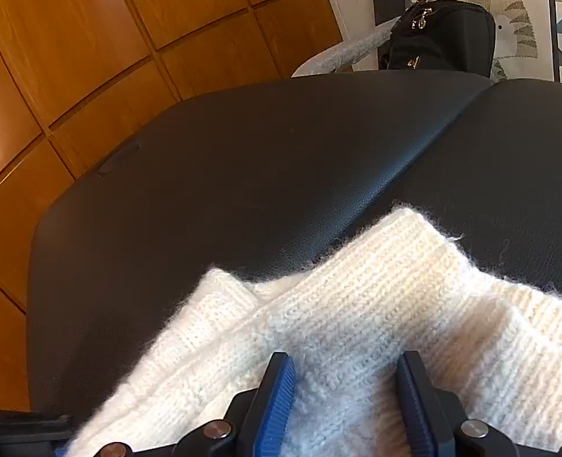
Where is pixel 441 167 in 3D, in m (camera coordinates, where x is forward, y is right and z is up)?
(0.238, 0.115, 0.047)

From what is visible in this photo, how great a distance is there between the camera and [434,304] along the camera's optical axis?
116mm

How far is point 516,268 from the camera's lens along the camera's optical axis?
0.493ft

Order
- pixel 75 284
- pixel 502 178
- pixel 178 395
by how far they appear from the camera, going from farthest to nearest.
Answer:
1. pixel 75 284
2. pixel 502 178
3. pixel 178 395

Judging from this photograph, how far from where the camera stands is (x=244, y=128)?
1.574ft

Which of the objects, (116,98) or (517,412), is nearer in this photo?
(517,412)

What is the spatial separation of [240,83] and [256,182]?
3.153ft

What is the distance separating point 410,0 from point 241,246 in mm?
816

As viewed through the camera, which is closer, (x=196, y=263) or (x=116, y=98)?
(x=196, y=263)

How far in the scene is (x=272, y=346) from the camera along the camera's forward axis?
119 mm

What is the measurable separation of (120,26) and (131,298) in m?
0.943

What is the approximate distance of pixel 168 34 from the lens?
3.129 ft

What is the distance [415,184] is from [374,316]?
0.476ft

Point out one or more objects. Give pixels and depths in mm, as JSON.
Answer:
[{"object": "black padded table", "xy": [295, 165], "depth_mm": 327}, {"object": "sweater", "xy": [554, 384], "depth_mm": 78}, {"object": "black bag", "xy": [442, 36], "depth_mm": 586}]

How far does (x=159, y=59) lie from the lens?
962mm

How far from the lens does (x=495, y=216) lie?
0.596ft

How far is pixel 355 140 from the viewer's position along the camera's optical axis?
1.046 ft

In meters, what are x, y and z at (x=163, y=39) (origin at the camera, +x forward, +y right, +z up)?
(0.950, -0.385, 0.586)
